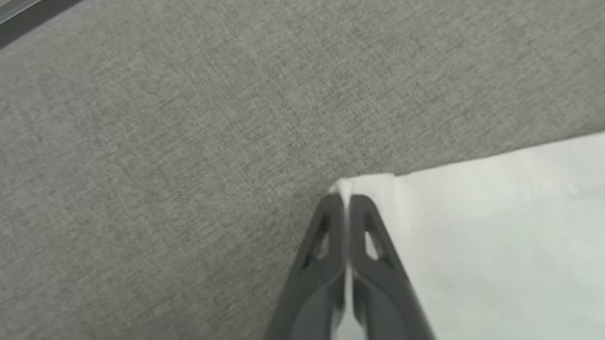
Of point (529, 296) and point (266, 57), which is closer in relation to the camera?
point (529, 296)

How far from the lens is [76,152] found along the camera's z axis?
4.92 inches

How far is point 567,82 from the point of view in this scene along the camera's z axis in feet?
0.40

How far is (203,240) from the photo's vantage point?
4.64 inches

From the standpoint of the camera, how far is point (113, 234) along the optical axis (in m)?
0.12

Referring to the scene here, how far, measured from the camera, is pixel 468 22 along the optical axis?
0.13m

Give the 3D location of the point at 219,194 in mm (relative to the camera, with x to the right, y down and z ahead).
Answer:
(-24, 7, 120)

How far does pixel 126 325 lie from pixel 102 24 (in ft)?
0.30

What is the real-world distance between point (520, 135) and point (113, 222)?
12.4cm

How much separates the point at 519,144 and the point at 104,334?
0.434 ft

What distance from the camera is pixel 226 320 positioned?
0.372 feet

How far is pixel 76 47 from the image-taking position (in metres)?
0.13

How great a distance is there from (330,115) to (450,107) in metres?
0.04

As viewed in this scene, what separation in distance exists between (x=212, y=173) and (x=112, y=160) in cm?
2.9

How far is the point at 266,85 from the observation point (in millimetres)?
125

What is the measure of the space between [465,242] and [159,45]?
0.11 metres

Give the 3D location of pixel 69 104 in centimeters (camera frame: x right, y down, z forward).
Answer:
(-6.9, -1.9, 12.8)

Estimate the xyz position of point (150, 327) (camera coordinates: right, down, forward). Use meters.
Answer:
(-0.042, 0.043, 0.114)

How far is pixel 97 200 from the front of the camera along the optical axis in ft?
0.40
